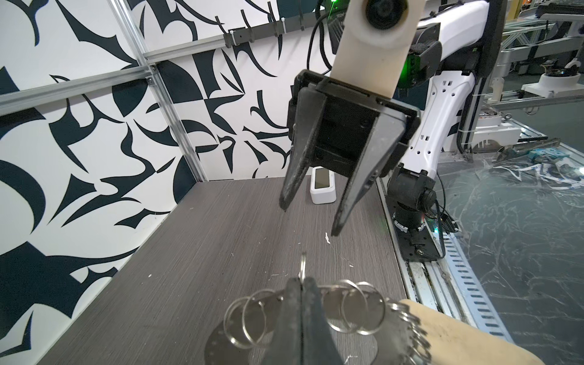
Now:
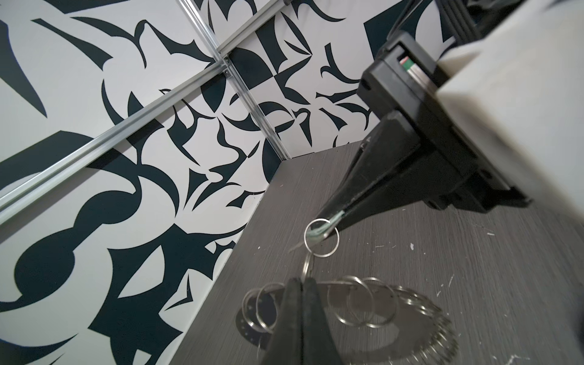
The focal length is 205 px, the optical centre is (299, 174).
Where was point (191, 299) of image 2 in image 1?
[28, 347]
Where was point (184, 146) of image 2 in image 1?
[71, 147]
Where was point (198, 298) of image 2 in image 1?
[41, 345]
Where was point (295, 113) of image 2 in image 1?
[219, 139]
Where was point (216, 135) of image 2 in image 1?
[120, 142]
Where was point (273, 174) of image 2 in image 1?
[184, 195]
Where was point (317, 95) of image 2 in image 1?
[244, 128]
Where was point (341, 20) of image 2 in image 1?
[274, 76]
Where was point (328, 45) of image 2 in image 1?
[260, 91]
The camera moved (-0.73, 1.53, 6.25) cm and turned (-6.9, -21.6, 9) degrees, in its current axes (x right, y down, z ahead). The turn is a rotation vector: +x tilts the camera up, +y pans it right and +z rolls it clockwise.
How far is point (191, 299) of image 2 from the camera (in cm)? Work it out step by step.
Match in image 1: (28, 347)
Lens distortion: small, but non-square pixels can throw off triangulation
Depth by eye ~ 54.8 cm
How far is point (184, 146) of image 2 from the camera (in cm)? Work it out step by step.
Match in image 1: (71, 147)
Lens distortion: small
Without the rotation = (71, 147) rotated by (6.9, 21.6, -9) degrees = (193, 154)
Disparity in x = 193 - 184 = 9 px, too small to triangulate
Depth by eye ~ 60.3 cm
